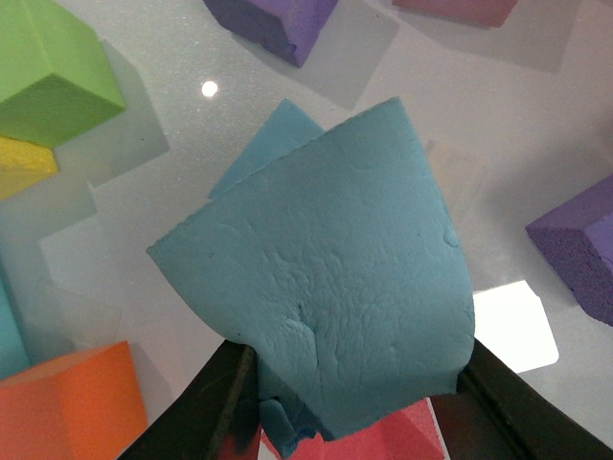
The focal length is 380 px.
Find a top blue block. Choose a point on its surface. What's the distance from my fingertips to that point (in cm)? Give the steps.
Where the fingertips would meet: pixel (339, 315), depth ~ 10.2 cm
Top blue block: pixel (326, 288), depth ~ 7.8 cm
Ahead = object depth - fingertip depth = 7.8 - 10.2 = -2.4 cm
Right of the fingertips ~ -0.5 cm
Down from the fingertips ~ -1.0 cm
Distance = sqrt(ahead**2 + right**2 + down**2) = sqrt((-2.4)**2 + (-0.5)**2 + (-1.0)**2) = 2.6 cm
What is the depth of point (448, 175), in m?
0.22
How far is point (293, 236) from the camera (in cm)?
7.7
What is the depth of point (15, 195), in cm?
26.5
